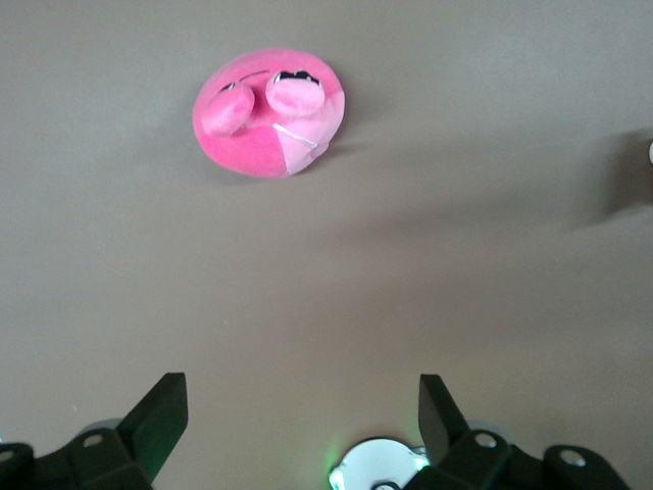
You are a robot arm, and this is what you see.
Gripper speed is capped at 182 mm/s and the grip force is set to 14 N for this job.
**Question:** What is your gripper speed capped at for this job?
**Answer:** 182 mm/s

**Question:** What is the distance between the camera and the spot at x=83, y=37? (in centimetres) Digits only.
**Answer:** 52.0

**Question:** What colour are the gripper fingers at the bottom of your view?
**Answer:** Black

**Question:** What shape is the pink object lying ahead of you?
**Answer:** It is rounded, like a slightly squashed ball.

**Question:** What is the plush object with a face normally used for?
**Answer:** Playing with or cuddling

